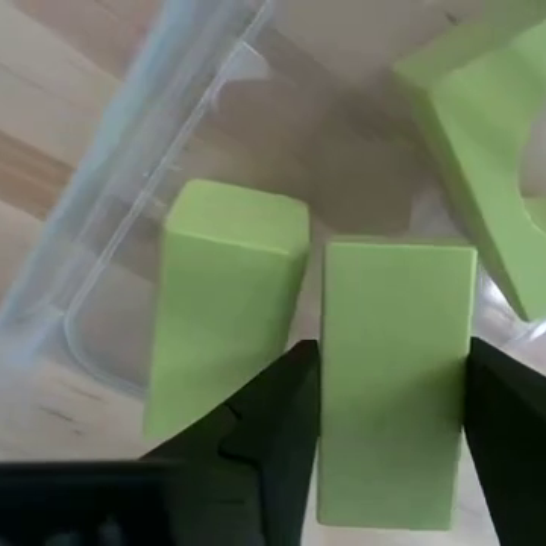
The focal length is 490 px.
How long is a straight line from the fingertips to the lime green bar at <393, 378>? Reply in plain English.

The gap is 1.2 centimetres.

